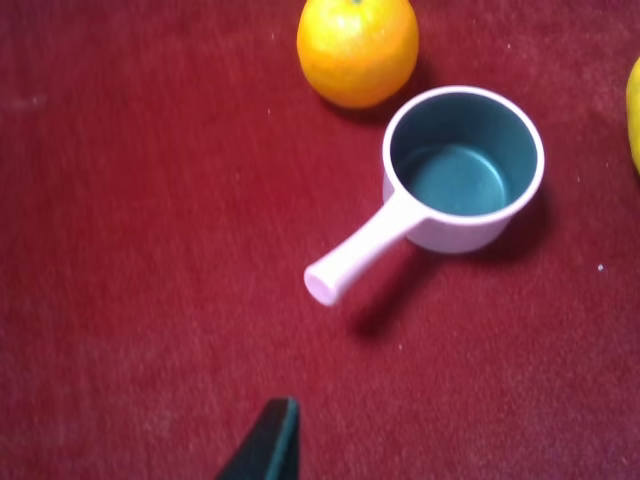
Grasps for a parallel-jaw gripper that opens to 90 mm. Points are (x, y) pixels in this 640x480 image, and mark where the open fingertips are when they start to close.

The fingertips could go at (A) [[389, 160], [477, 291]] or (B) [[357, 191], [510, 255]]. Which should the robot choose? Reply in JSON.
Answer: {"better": "B", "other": "finger_hits_object"}

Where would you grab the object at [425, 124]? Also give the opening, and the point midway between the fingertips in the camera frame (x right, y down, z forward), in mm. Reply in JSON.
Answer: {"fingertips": [[367, 179], [521, 234]], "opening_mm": 90, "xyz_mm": [66, -20, 340]}

